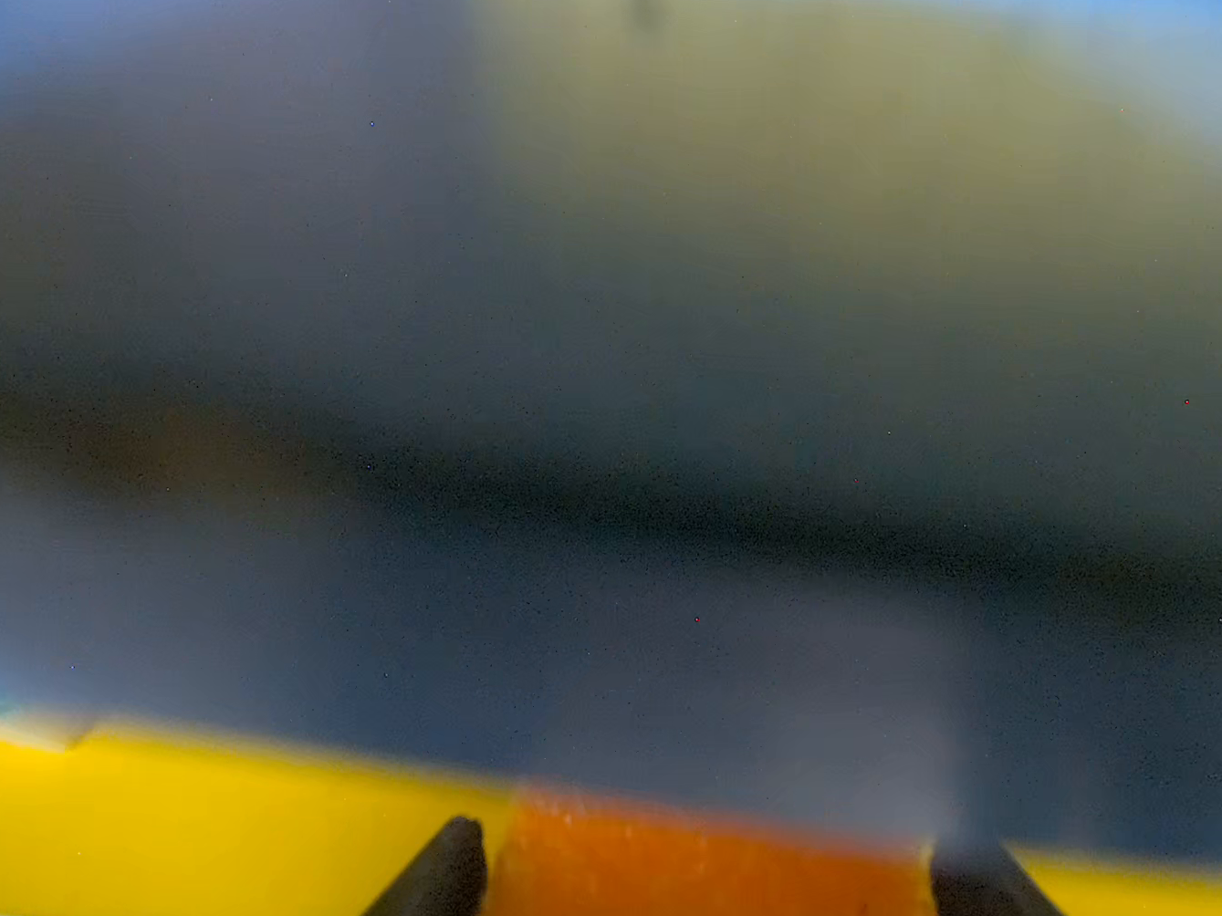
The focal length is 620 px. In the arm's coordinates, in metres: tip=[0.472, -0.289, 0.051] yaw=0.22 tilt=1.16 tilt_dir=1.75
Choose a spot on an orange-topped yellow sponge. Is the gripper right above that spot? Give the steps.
Orange-topped yellow sponge: pixel (643, 908)
Where the gripper would land: (696, 836)
Gap right in the picture ~ -0.008 m
Gap up in the picture ~ -0.008 m
Picture right, in the arm's axes = (cos(yaw), sin(yaw)) = (cos(0.22), sin(0.22)) = (0.976, 0.218)
Picture up, in the arm's axes = (-sin(yaw), cos(yaw)) = (-0.218, 0.976)
Move = gap right * picture right + gap up * picture up = -0.008 * (0.976, 0.218) + (-0.008) * (-0.218, 0.976) = (-0.006, -0.010) m
New position = tip + move = (0.472, -0.289) + (-0.006, -0.010) = (0.466, -0.299) m
Distance to move = sqrt((-0.006)**2 + (-0.010)**2) = 0.012 m
Lined up (within 0.02 m)? 0.012 < 0.02, so yes
